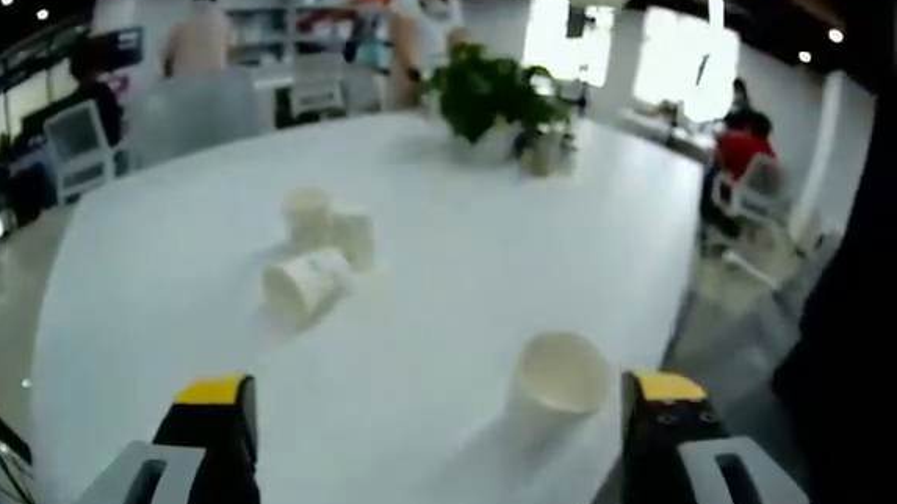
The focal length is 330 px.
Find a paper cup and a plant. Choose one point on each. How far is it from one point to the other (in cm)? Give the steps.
Paper cup: at (304, 285), depth ≈ 31.9 cm
Plant: at (481, 90), depth ≈ 69.3 cm
Difference across the image ≈ 44.8 cm
Depth difference = 69.3 − 31.9 = 37.4 cm
Distance = √(difference across the image² + depth difference²) = √(44.8² + 37.4²) = 58.4 cm
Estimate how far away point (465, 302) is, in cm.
39.9
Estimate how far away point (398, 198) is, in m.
0.634
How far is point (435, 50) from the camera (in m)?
1.394
